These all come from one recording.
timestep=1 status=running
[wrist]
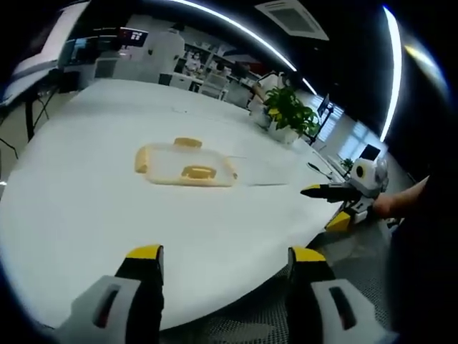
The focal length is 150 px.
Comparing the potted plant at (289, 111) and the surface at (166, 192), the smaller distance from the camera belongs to the surface at (166, 192).
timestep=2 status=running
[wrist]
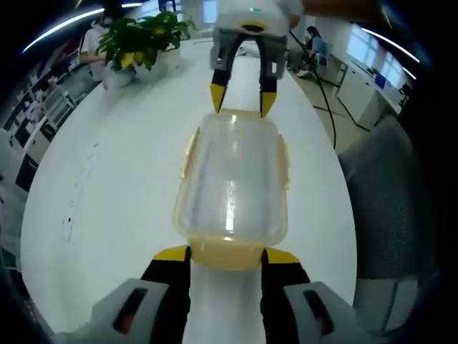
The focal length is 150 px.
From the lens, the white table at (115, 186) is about 23.4 cm away.
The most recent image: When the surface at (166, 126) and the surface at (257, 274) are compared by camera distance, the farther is the surface at (166, 126).
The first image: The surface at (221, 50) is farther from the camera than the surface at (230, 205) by 389.8 cm.
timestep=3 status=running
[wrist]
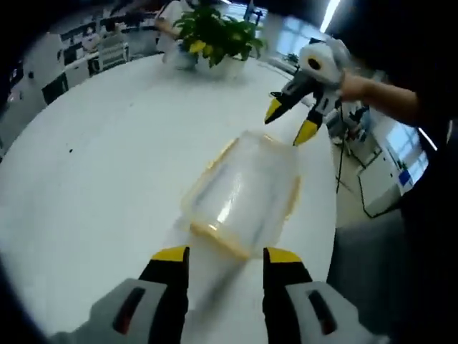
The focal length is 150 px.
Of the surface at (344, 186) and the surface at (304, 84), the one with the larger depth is the surface at (344, 186).
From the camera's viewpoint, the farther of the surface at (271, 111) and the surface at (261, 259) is the surface at (271, 111).
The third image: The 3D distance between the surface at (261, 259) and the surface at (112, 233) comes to 22.0 cm.
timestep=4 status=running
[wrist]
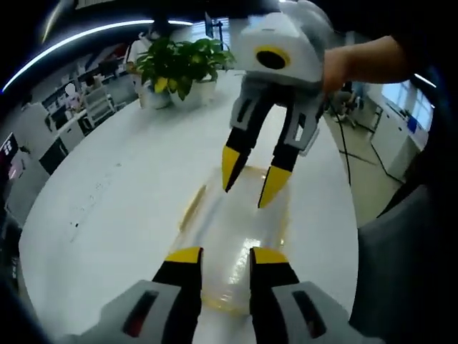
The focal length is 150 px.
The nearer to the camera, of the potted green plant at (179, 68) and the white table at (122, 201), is the white table.
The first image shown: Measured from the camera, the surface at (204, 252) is 17.3 cm away.
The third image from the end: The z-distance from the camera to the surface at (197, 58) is 58.1 cm.
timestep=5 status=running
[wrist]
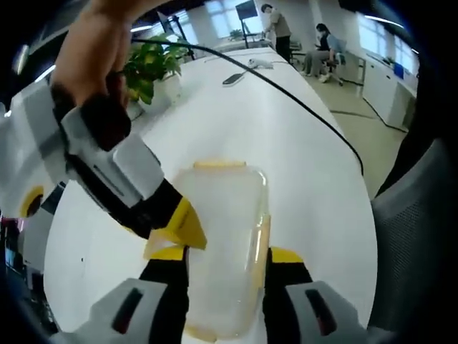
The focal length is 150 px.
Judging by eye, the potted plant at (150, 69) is 35.1 cm from the camera.
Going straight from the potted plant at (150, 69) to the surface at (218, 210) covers 48.4 cm.
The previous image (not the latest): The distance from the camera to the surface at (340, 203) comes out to 23.7 cm.
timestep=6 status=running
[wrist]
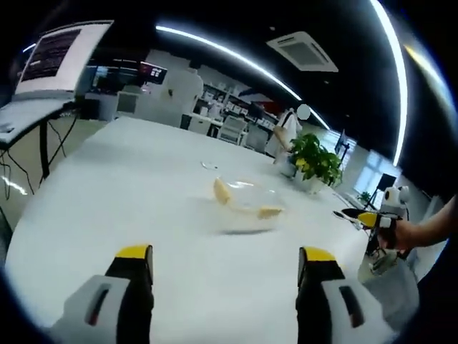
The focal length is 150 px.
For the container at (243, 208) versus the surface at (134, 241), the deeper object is the container at (243, 208).
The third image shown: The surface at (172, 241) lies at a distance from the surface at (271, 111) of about 25.7 cm.
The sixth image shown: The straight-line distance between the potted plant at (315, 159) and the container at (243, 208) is 67.7 cm.
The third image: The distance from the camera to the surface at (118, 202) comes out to 18.5 cm.
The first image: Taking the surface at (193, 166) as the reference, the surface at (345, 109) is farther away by 369.6 cm.
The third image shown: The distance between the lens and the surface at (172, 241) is 18.0 cm.
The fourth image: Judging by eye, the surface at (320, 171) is 29.8 cm from the camera.
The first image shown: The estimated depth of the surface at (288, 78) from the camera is 133.6 cm.
